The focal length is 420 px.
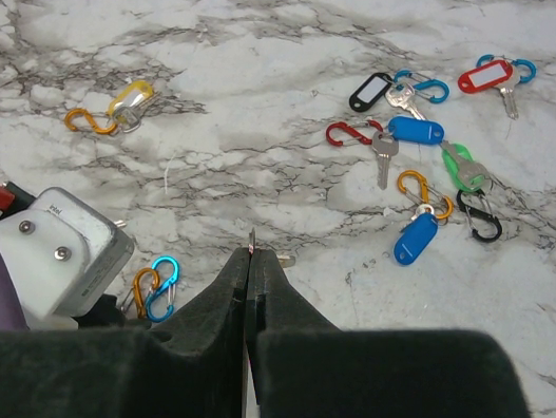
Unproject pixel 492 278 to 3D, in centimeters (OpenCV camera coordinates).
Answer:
(16.6, 5.4, 32.3)

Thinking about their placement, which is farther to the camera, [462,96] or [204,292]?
[462,96]

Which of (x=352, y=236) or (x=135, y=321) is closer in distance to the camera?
(x=135, y=321)

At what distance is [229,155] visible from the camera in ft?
1.223

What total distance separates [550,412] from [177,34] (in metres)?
0.458

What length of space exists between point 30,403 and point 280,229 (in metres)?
0.316

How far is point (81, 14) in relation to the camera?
1.462ft

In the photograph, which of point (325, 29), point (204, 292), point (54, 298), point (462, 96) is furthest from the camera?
point (325, 29)

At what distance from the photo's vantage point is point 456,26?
41.5 cm

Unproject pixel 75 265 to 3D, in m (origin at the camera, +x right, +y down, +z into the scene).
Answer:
(-0.080, 0.022, 0.162)

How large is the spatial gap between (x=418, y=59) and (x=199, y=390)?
416 millimetres

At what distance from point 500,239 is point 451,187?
0.185 ft

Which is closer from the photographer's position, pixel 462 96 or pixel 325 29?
pixel 462 96

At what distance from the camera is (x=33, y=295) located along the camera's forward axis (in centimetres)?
15.8

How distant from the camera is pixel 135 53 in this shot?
1.383 feet

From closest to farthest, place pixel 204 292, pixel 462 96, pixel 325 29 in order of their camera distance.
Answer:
pixel 204 292
pixel 462 96
pixel 325 29

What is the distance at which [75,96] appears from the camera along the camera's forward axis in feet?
1.330

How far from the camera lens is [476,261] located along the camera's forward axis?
0.328 metres

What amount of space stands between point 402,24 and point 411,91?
0.087 m

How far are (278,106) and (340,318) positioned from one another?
0.199 metres

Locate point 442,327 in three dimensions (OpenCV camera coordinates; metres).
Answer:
(0.123, 0.089, 0.311)

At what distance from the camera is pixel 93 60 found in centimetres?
42.1

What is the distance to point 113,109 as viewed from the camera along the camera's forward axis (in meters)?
0.385
